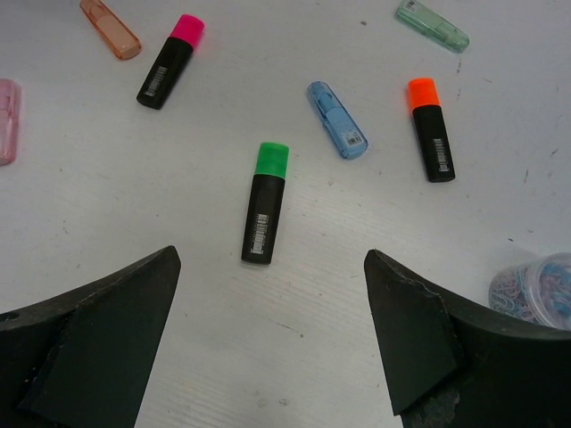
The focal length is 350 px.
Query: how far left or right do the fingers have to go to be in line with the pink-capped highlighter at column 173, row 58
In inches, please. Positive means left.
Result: 4.0
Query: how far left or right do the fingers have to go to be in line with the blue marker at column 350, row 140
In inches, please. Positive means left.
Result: -2.5
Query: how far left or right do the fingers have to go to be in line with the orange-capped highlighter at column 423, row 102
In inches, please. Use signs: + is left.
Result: -5.3
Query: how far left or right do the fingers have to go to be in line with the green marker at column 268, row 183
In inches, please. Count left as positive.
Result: 0.3
